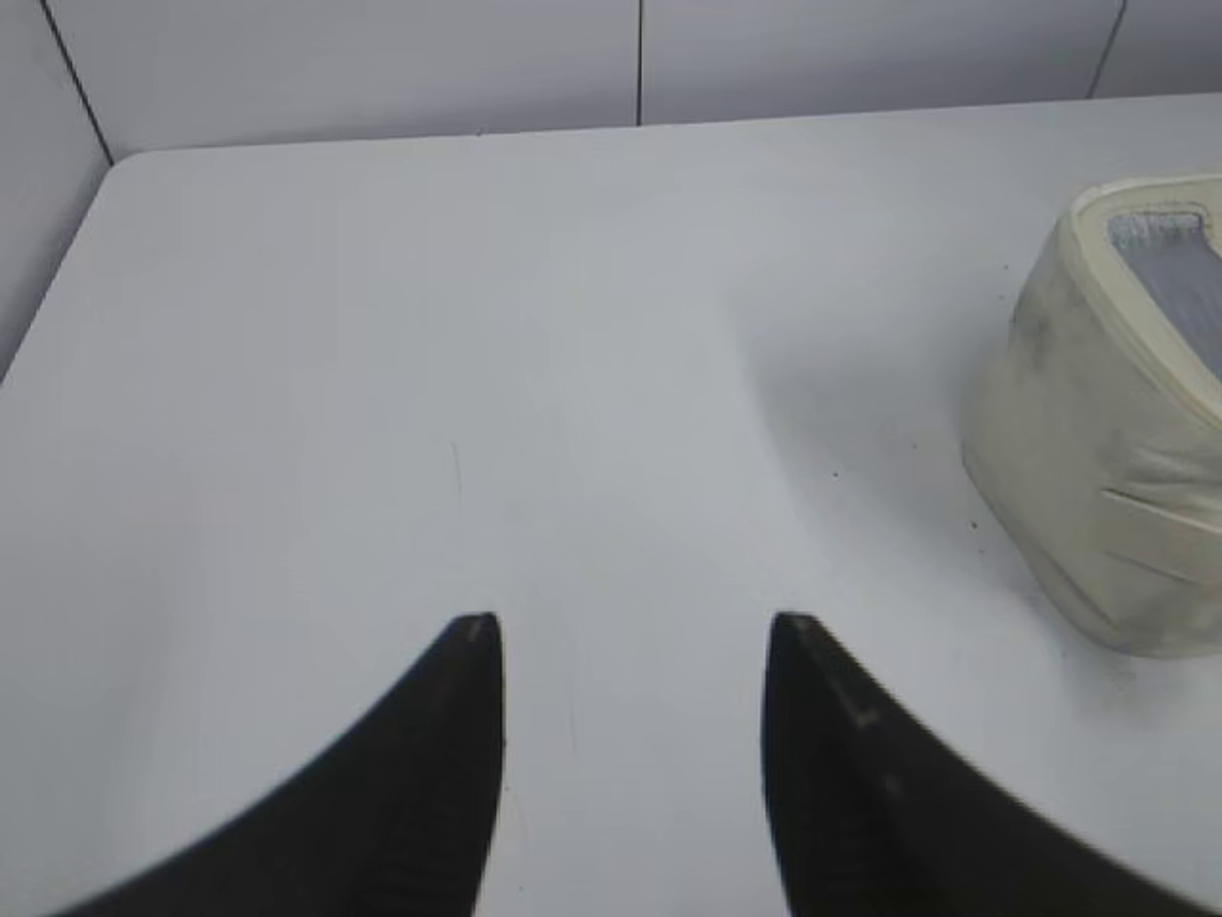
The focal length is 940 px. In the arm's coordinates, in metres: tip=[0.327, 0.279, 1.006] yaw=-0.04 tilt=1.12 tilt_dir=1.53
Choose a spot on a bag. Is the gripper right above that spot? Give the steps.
Bag: pixel (1117, 440)
Going straight down, the gripper lands: below the picture
Gap right in the picture ≈ 0.176 m
Gap up in the picture ≈ 0.173 m
Picture right, in the arm's axes = (cos(yaw), sin(yaw)) = (cos(-0.04), sin(-0.04)) = (0.999, -0.040)
Picture up, in the arm's axes = (-sin(yaw), cos(yaw)) = (0.040, 0.999)
Move = gap right × picture right + gap up × picture up = 0.176 × (0.999, -0.040) + 0.173 × (0.040, 0.999) = (0.183, 0.166) m
Target = tip + move = (0.327, 0.279) + (0.183, 0.166) = (0.510, 0.445) m
Length of the move = √(0.183² + 0.166²) = 0.247 m
Lined up (within 0.02 m)? 0.247 ≥ 0.02, so no
